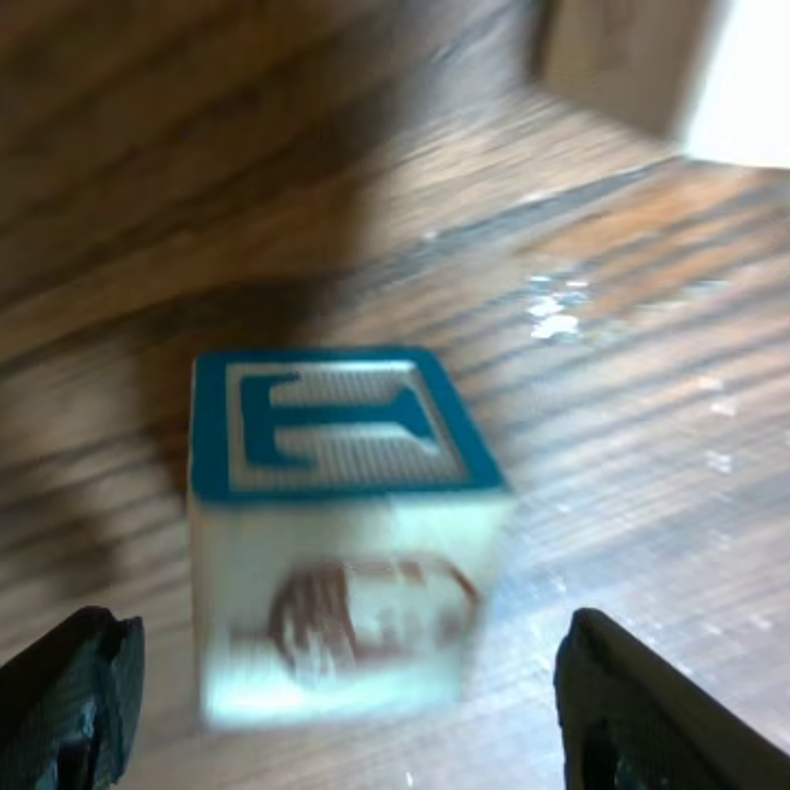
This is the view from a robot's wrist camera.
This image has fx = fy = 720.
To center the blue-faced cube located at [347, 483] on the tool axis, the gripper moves 3 mm right and 36 mm up.
